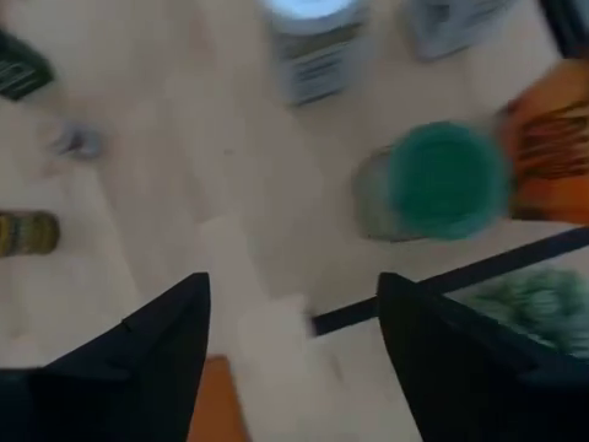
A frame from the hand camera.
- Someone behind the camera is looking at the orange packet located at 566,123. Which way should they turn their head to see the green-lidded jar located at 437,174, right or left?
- left
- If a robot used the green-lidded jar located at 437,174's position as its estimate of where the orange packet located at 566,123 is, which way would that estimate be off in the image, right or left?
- left
